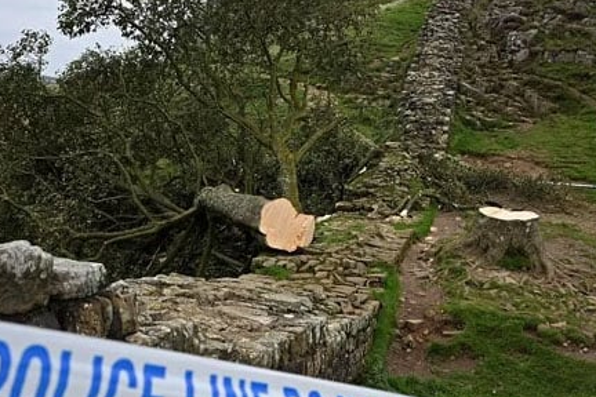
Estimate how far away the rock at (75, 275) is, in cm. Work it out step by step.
Edges: (52, 278), (106, 278)
Physical size: about 35.3 cm
Size in pixels = 106 - 52 = 54 px
Focal length: about 750 px
Depth = focal length * physical size / size in pixels = 750 * 35.3 / 54 = 490.3 cm
